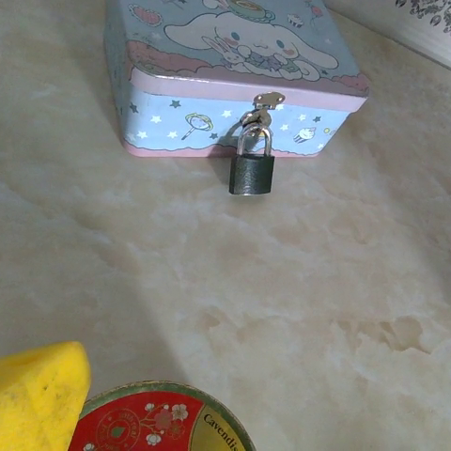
As seen in the frame, should the padlock @ (252, 173) be carried up or down to reach the pale blue tin @ (229, 56)? up
Would you say the pale blue tin @ (229, 56) is to the right of my fingertips? True or false? false
What lateral direction should the gripper take to retreat from the padlock @ (252, 173)? right
